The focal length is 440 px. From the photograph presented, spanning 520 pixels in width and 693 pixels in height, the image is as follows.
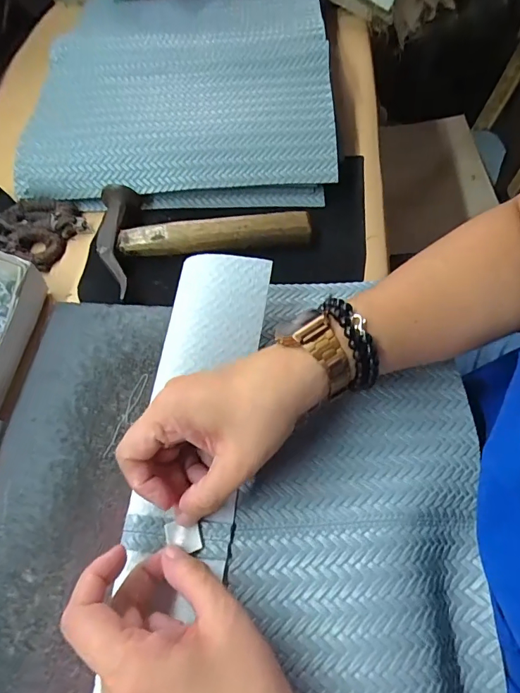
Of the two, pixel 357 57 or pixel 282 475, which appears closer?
pixel 282 475

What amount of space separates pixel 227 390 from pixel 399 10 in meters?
0.685

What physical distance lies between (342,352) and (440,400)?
4.12 inches

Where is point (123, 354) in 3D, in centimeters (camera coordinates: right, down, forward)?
(-10.9, 0.6, 34.8)

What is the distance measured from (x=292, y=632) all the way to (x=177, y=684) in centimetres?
8.1

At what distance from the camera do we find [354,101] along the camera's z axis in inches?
20.91

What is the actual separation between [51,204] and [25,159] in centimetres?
5.1

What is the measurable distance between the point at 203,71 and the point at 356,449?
441mm

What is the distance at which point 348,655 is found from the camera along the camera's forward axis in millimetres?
235

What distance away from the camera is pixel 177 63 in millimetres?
499

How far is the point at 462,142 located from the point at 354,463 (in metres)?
0.856

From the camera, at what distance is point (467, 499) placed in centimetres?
28.7

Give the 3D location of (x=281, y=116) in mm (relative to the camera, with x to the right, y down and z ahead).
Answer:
(22, -237, 451)

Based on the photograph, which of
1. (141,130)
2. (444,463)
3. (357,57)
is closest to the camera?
(444,463)

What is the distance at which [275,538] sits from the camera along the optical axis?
0.889ft

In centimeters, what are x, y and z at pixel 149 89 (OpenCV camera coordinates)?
(-12.3, -28.7, 48.8)

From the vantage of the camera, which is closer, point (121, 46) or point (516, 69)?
point (121, 46)

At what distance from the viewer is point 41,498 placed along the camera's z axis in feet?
0.971

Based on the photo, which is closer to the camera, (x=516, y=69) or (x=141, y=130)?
(x=141, y=130)

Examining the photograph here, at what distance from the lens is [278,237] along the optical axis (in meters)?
0.408

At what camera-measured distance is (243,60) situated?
1.634 feet

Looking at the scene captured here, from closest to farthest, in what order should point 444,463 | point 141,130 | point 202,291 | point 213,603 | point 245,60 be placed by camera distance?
point 213,603, point 444,463, point 202,291, point 141,130, point 245,60

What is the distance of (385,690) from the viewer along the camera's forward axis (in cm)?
22.6
